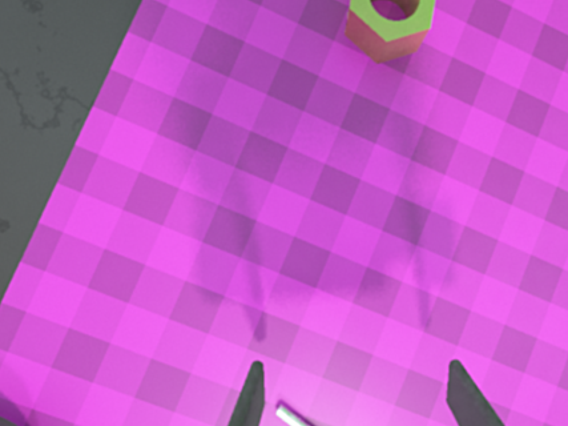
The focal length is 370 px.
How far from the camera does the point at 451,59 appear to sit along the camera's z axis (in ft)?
0.520

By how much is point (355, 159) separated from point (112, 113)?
0.099 meters

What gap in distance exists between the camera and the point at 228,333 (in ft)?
0.487

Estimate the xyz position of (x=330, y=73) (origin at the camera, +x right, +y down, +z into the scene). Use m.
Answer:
(0.021, -0.058, 0.160)

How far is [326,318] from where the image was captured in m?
0.147

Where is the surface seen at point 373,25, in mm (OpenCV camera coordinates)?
(35, -70, 143)

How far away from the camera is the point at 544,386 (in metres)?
0.140

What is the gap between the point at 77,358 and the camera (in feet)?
0.492

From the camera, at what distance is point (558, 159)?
15.1 centimetres

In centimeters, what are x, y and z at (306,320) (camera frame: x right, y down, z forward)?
(1.0, 4.5, 14.8)

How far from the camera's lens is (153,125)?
16.0 centimetres

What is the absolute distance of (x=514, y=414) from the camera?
0.456ft

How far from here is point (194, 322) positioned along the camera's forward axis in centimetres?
15.0
